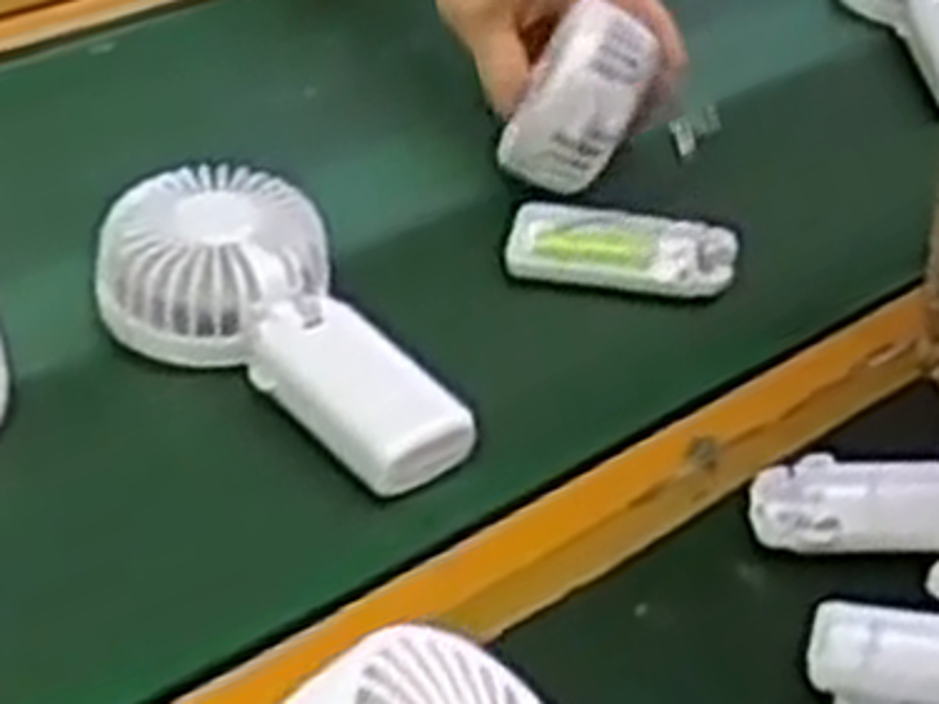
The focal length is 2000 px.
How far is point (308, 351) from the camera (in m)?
0.737
